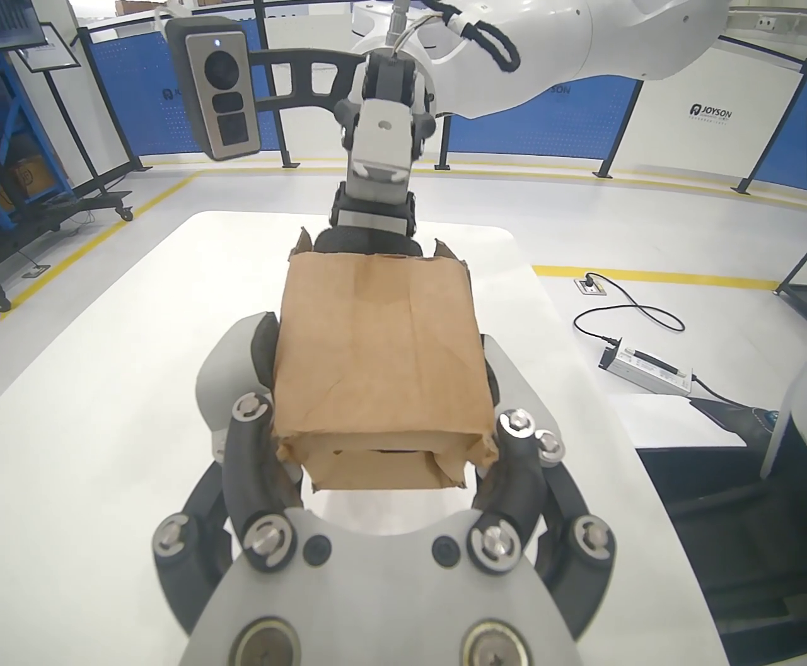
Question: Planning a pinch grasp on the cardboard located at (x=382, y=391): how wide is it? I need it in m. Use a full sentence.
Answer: For the cardboard located at (x=382, y=391), the width is 0.068m.

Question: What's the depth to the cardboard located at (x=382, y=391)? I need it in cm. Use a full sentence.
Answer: From the lens, the cardboard located at (x=382, y=391) is about 9.0cm away.

